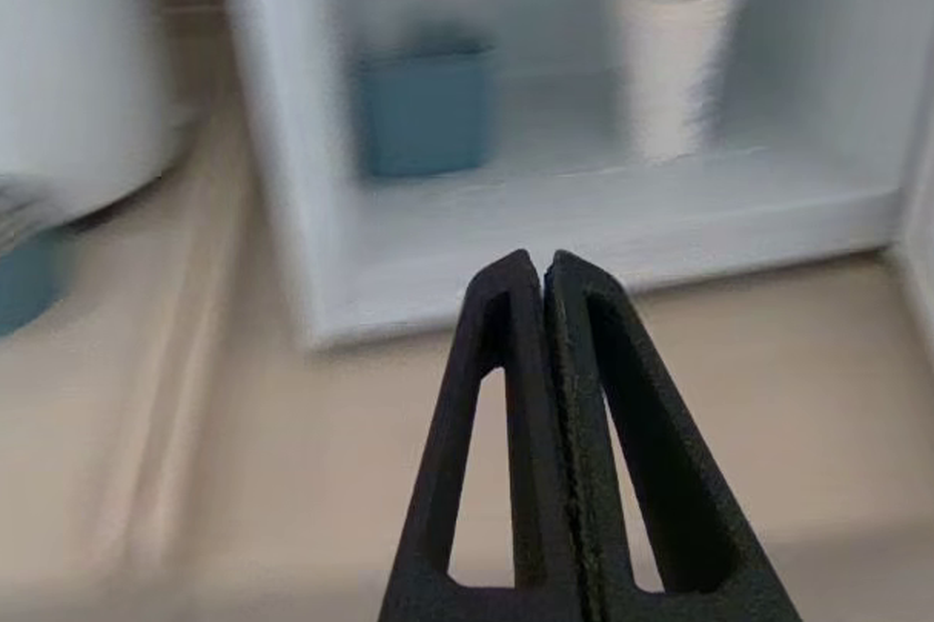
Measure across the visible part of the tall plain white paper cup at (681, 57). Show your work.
True span ≈ 5.7 cm
Edge pixels: (621, 65), (723, 53)
Span in pixels = √((723 - 621)² + (65 - 53)²) = 103 px
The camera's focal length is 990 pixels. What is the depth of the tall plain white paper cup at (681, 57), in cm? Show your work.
Distance from the camera = focal length · true span / span in pixels = 990 · 5.7 / 103 = 54.8 cm
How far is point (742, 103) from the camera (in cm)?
63.2
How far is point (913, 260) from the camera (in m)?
0.518
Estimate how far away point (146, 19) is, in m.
0.682
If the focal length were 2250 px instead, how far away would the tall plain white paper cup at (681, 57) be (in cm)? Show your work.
Distance from the camera = focal length · true span / span in pixels = 2250 · 5.7 / 103 = 124.5 cm
